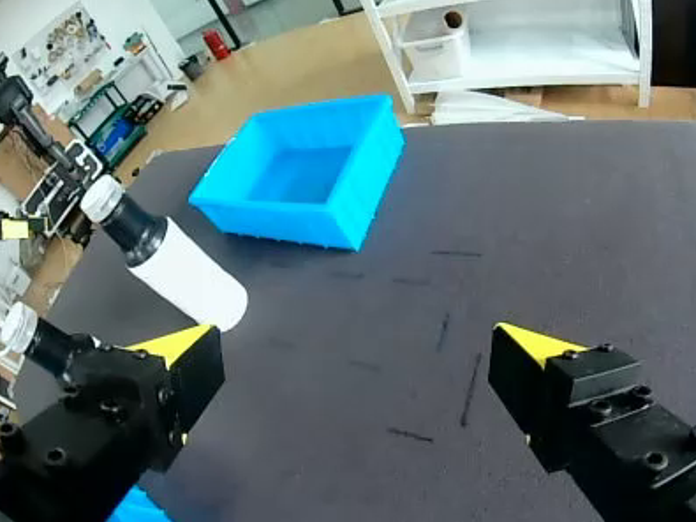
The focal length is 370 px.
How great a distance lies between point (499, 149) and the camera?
0.36 metres

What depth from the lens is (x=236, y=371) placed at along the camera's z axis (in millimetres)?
352

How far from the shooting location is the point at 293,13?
3.29 metres

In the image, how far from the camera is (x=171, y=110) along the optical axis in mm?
3574

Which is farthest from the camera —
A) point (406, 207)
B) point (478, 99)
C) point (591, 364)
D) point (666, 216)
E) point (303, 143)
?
point (478, 99)

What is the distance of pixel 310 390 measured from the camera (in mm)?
310

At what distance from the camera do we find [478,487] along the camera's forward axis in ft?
0.70

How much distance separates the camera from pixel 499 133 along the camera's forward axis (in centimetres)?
37.6

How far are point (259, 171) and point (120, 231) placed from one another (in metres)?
0.27

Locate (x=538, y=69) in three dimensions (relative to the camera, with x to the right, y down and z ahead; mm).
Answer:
(788, -769, 1246)

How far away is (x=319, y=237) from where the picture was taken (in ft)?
1.24

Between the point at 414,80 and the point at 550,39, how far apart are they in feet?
2.28

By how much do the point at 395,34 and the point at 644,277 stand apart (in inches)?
63.87

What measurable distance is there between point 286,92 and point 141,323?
2.42m

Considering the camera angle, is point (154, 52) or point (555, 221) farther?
point (154, 52)

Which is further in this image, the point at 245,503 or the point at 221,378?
the point at 245,503

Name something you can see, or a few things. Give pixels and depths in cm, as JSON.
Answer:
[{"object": "bottle", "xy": [170, 261], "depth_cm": 30.6}]

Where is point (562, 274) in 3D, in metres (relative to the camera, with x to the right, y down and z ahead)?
(0.173, 0.016, 0.267)
